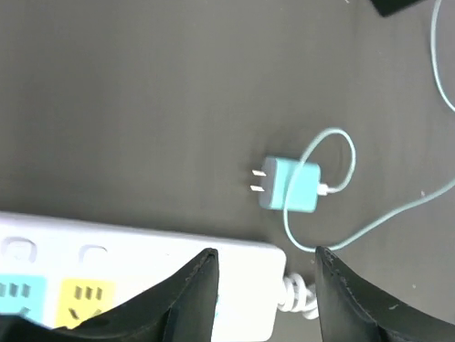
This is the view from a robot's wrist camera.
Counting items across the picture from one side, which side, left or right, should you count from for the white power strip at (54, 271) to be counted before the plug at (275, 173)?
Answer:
Left
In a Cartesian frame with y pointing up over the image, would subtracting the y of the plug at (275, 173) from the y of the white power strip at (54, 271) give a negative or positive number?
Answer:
Negative
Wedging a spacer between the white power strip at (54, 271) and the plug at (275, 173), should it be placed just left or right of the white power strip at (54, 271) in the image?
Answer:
Right
